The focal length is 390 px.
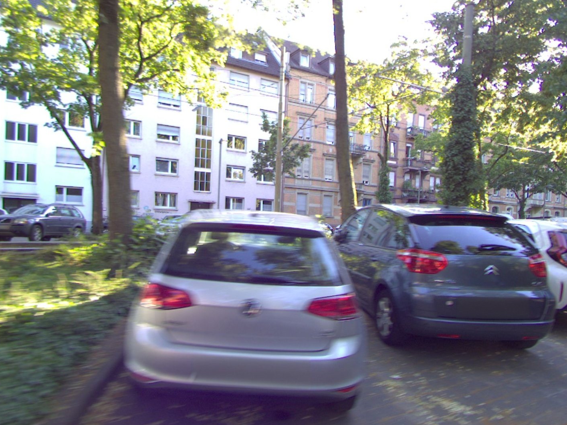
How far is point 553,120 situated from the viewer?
9.35 metres

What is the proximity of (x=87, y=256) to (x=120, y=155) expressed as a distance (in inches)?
84.6

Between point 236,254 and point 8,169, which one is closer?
point 236,254

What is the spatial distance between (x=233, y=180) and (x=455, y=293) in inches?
1300

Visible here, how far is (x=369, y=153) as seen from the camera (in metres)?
45.4

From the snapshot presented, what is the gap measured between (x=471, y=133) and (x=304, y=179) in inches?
1068

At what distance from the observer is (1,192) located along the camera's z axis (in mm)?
26618

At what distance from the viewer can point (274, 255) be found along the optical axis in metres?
2.82

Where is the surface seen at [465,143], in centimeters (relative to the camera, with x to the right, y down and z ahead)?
(557, -204, 1270)

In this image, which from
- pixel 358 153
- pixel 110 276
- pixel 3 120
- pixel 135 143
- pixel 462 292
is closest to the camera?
pixel 462 292

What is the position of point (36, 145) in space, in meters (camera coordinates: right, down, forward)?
(-17.99, -4.70, 27.55)

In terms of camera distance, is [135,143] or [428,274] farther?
[135,143]

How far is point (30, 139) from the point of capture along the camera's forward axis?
27.5 metres

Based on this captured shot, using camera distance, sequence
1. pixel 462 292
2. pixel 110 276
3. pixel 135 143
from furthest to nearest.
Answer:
pixel 135 143
pixel 110 276
pixel 462 292

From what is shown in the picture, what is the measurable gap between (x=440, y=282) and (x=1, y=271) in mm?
5530

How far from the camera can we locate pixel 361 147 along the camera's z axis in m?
44.8

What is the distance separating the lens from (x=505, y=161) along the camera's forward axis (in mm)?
33165

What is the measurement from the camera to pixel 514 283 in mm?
4329

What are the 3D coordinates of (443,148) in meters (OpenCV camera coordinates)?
(4.96, -1.91, 12.81)

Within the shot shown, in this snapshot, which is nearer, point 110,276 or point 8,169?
point 110,276

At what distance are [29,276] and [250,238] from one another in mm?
3385

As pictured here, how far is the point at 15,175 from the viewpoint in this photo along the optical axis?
2699 centimetres

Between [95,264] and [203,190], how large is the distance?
2929 cm
